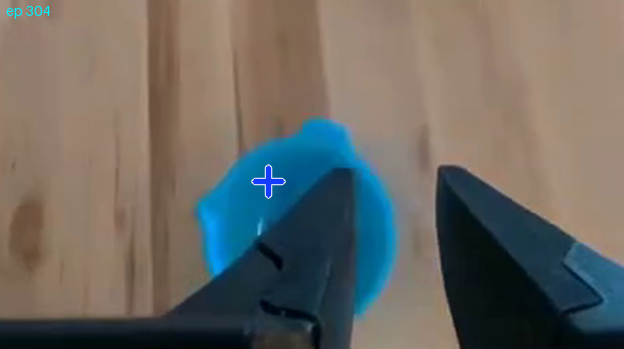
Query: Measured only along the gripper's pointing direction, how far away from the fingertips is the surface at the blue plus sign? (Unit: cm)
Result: About 11.9 centimeters
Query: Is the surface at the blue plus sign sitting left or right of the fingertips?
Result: Left
